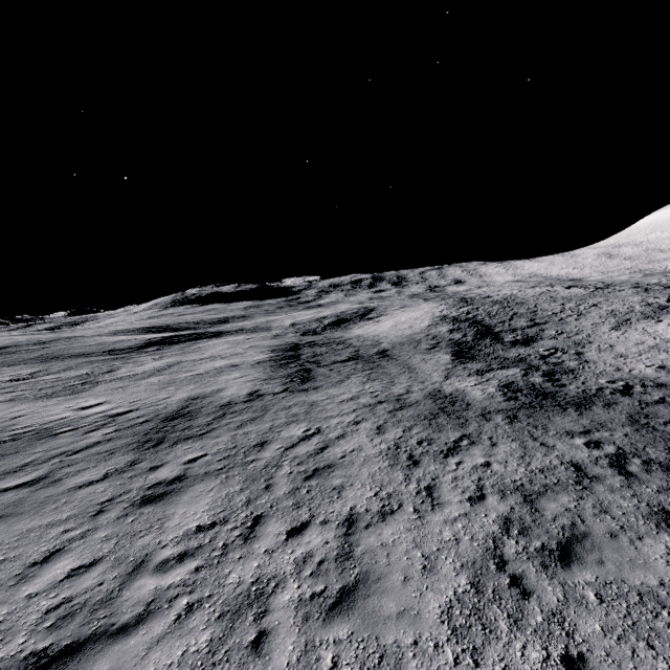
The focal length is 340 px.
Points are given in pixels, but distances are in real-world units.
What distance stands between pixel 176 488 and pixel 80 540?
7.32 feet

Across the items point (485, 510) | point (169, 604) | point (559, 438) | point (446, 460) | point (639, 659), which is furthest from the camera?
point (559, 438)

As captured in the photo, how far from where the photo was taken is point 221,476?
31.4 feet

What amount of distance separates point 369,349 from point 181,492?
2056cm

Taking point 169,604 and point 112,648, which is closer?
point 112,648

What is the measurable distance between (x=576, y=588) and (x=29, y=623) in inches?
343

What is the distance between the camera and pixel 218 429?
13.2 m

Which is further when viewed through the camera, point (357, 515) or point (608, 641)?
point (357, 515)

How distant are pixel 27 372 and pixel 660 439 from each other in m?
40.1

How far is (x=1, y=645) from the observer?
16.4ft

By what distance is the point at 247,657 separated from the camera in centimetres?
460

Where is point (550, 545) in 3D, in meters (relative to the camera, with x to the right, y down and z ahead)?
(4.00, 3.92, 6.22)

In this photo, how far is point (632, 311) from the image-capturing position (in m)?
32.5

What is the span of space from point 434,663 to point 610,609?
9.29 ft

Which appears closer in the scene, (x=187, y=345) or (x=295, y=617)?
(x=295, y=617)

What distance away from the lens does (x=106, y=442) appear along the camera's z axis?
12.8 meters

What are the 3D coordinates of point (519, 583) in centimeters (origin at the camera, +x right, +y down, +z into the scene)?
(302, 406, 548)

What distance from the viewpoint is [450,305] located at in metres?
48.2

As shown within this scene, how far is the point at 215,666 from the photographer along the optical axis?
452 cm

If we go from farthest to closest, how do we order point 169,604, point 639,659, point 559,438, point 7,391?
point 7,391 → point 559,438 → point 169,604 → point 639,659

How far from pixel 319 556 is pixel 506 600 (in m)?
3.16

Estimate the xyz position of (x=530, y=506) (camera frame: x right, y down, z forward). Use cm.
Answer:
(430, 377, 738)

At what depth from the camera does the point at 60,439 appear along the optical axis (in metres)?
13.5
